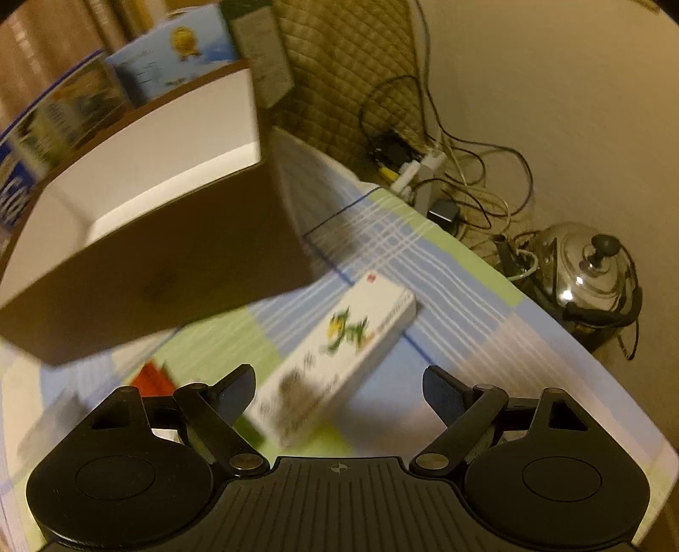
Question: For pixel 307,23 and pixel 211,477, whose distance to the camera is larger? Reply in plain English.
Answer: Between pixel 307,23 and pixel 211,477, the object deeper in the scene is pixel 307,23.

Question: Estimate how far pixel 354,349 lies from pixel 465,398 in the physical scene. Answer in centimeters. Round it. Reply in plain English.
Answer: The actual distance between pixel 465,398 and pixel 354,349 is close to 10 centimetres.

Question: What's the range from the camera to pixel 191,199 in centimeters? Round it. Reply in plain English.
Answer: The distance from the camera to pixel 191,199 is 15 centimetres.

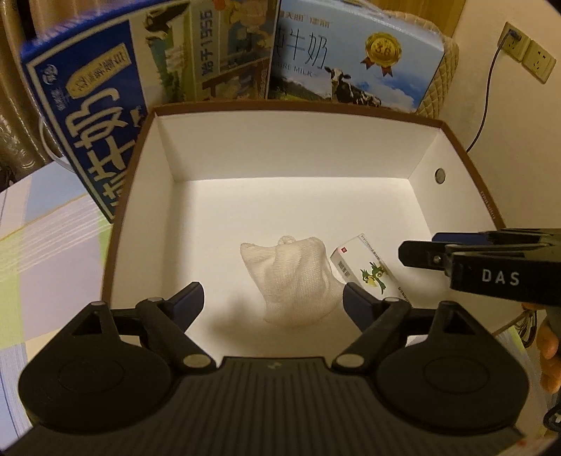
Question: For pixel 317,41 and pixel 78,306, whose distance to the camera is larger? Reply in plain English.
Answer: Between pixel 317,41 and pixel 78,306, the object deeper in the scene is pixel 317,41.

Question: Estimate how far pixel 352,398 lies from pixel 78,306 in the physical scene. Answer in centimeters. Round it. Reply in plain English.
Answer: The actual distance between pixel 78,306 and pixel 352,398 is close to 30 centimetres.

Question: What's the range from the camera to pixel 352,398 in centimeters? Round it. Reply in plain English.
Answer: The distance from the camera to pixel 352,398 is 5 centimetres.

